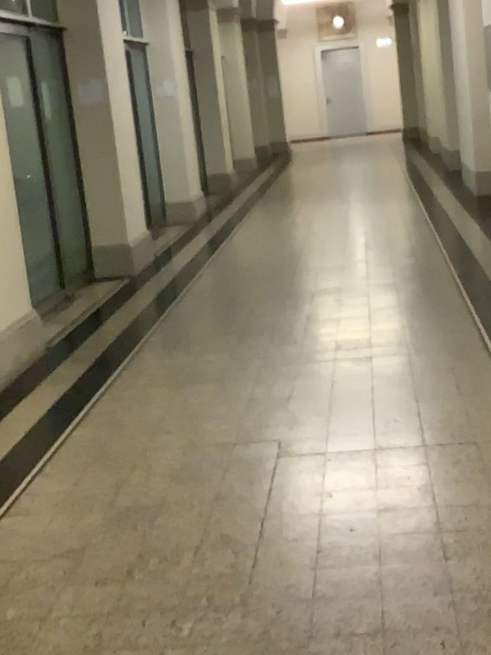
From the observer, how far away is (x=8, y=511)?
405cm

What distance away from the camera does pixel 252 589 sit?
10.6ft

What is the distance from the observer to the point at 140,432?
4.80 m

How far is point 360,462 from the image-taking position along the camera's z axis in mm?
4139

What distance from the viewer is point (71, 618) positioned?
317 cm

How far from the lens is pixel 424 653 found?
2786mm
